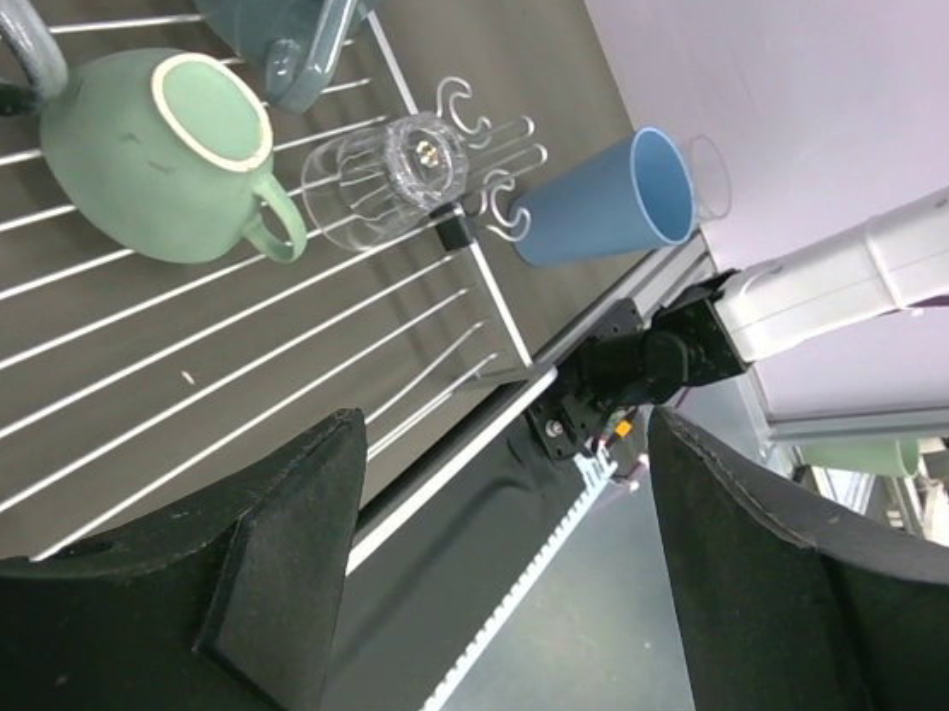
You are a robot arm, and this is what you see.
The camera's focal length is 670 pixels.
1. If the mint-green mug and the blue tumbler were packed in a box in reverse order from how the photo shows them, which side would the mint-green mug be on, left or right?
right
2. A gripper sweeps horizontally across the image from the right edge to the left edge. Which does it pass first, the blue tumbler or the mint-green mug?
the blue tumbler
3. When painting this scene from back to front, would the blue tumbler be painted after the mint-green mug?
no
